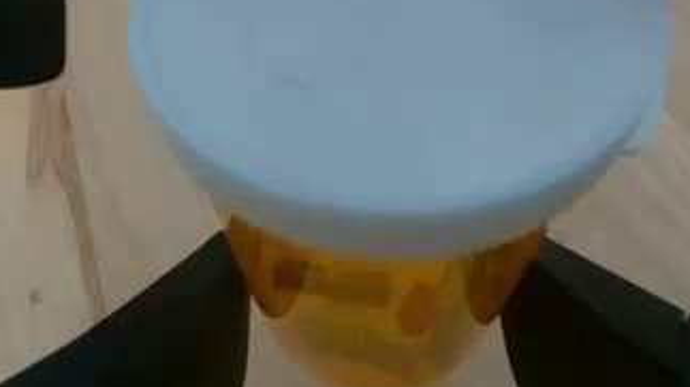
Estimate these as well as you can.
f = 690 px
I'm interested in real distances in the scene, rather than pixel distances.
distance between the spot at pixel (41, 244) and the spot at pixel (661, 184)	0.145m.
nearer the camera, the spot at pixel (43, 37) or the spot at pixel (13, 360)	The spot at pixel (43, 37).
the spot at pixel (41, 244) depth value	0.164m.
distance the spot at pixel (13, 360) to the spot at pixel (63, 172)	0.049m.
